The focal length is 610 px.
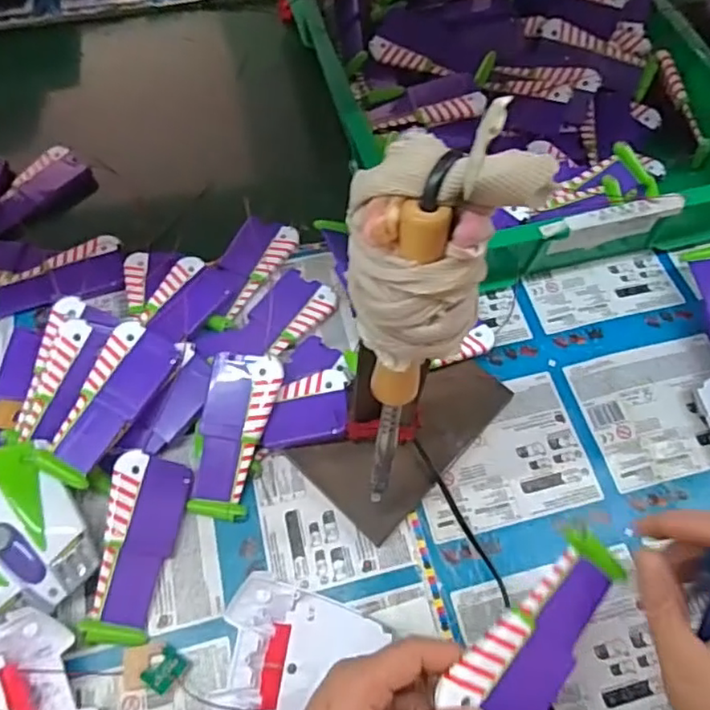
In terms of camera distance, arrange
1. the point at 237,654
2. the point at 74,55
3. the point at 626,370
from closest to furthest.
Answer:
the point at 237,654 < the point at 626,370 < the point at 74,55

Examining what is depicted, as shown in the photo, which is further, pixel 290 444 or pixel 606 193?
pixel 606 193

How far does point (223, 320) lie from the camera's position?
1.675 feet

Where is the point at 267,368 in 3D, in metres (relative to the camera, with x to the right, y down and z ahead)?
(-0.065, 0.009, 0.454)

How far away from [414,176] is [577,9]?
50.3cm

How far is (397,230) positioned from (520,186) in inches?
1.79

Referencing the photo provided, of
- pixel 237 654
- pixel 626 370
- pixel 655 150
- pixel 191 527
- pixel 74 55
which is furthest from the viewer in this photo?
pixel 74 55

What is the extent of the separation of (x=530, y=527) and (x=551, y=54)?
1.527 ft

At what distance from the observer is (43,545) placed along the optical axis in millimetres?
407

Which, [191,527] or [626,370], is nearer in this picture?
[191,527]

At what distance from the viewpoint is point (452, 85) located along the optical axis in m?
0.573

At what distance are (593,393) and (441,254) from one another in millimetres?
320

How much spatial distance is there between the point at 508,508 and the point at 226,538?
0.208 m

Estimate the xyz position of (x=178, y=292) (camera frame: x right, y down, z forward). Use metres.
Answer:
(-0.146, -0.052, 0.503)

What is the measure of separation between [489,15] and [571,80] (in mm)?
110

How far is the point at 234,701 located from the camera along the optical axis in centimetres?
38.6

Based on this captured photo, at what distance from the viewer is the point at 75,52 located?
2.616 ft

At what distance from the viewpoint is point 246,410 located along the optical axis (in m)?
0.449

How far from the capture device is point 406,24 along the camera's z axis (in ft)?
1.950

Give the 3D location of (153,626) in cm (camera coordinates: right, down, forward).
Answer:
(-13.5, 18.1, 41.7)

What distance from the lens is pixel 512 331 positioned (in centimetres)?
51.8

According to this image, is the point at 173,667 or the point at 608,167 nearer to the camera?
the point at 173,667

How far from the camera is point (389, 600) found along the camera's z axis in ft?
1.402
